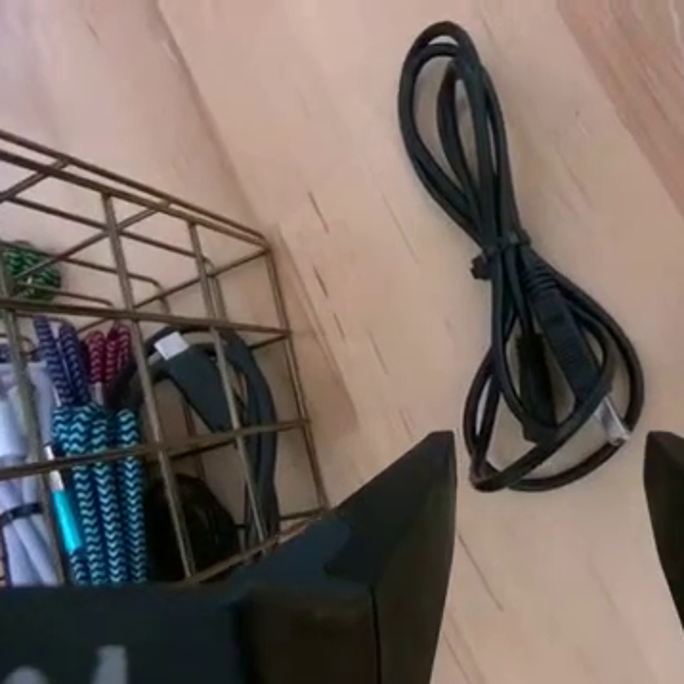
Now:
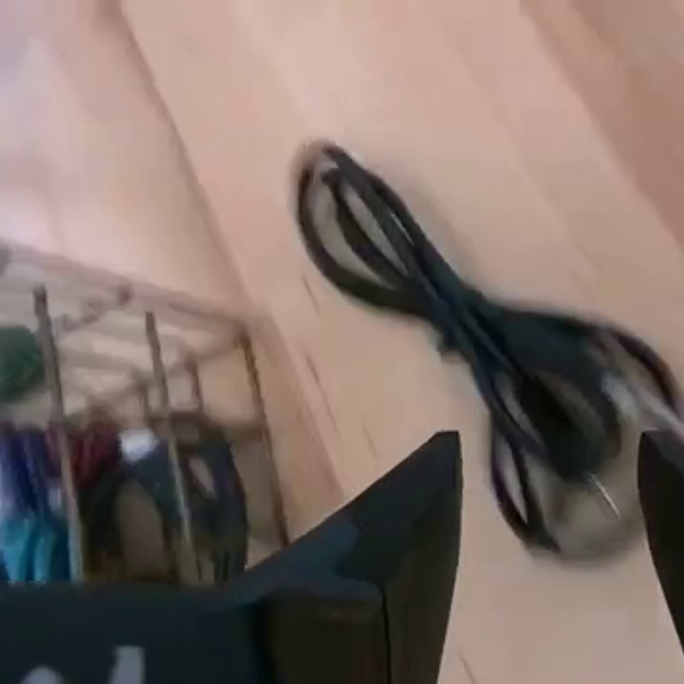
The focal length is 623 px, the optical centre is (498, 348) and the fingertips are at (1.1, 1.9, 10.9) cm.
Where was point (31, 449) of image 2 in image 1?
[71, 348]
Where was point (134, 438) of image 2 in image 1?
[165, 341]
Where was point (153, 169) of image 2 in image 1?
[157, 84]
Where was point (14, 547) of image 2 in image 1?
[71, 431]
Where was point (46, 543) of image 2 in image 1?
[99, 428]
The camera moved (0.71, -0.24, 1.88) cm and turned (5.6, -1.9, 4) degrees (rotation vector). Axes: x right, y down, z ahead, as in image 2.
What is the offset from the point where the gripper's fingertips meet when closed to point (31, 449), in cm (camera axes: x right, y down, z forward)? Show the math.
Match in image 1: (71, 348)
Lens distortion: small
Corrected for the turn = (71, 348) rotated by (-5.6, 1.9, -4) degrees = (101, 437)
Shift in x = 101 − 31 = 70 px
Pixels from centre = 101 − 498 = -397 px
Depth = (focal length × move right − pixels from centre × move ahead) / shift = (623 × 0.71 − (-397) × 1.88) / 70 = (442.33 − (-746.36)) / 70 = 1188.69 / 70 = 17.0 cm
Right of the camera ≈ -12.9 cm
Down from the camera ≈ 2.8 cm
From the fingertips = (right, down, depth) − fingertips = (-12.9, 2.8, 17.0) − (1.1, 1.9, 10.9) = (-14.0, 0.9, 6.1) cm
Would the fingertips close on that exact spot? no
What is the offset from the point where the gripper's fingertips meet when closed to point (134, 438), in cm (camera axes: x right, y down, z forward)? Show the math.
Match in image 1: (165, 341)
Lens distortion: small
Corrected for the turn = (165, 341) rotated by (-5.6, 1.9, -4) degrees = (192, 424)
Shift in x = 192 − 134 = 58 px
Pixels from centre = 192 − 498 = -306 px
Depth = (focal length × move right − pixels from centre × move ahead) / shift = (623 × 0.71 − (-306) × 1.88) / 58 = (442.33 − (-575.28)) / 58 = 1017.61 / 58 = 17.5 cm
Right of the camera = (x − centre x) × depth / focal length = (134 − 498) × 17.5 / 623 = -10.2 cm
Down from the camera = (y − centre y) × depth / focal length = (438 − 348) × 17.5 / 623 = 2.5 cm
From the fingertips = (right, down, depth) − fingertips = (-10.2, 2.5, 17.5) − (1.1, 1.9, 10.9) = (-11.3, 0.6, 6.6) cm
Would the fingertips close on that exact spot? no
